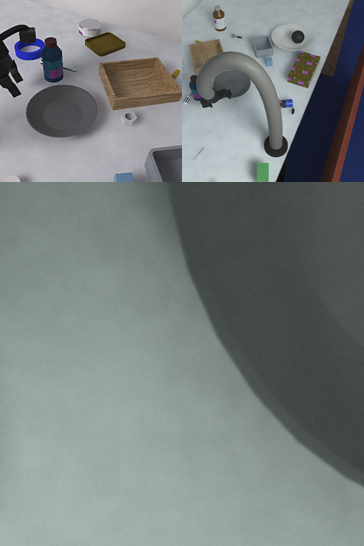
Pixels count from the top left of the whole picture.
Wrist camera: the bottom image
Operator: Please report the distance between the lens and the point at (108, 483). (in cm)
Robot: 14.0 cm
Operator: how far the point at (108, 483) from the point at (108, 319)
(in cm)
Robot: 3.9 cm
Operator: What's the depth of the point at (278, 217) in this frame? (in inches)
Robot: 6.0 in
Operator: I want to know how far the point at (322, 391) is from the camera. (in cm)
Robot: 14.0 cm
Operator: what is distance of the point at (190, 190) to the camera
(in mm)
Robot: 128 mm
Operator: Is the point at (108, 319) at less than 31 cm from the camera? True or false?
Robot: true
